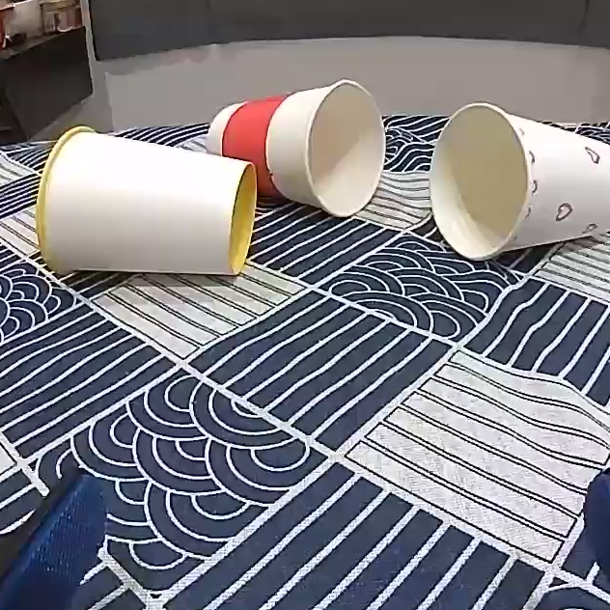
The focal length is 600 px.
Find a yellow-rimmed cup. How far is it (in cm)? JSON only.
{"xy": [146, 207], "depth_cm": 24.7}
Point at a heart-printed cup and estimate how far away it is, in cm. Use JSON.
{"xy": [528, 180], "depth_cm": 24.2}
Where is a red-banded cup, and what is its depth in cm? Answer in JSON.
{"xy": [311, 146], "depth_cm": 31.3}
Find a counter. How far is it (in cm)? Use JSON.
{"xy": [245, 449], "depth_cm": 18.7}
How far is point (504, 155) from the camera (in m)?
0.266
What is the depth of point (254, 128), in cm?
32.3
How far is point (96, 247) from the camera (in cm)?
25.2
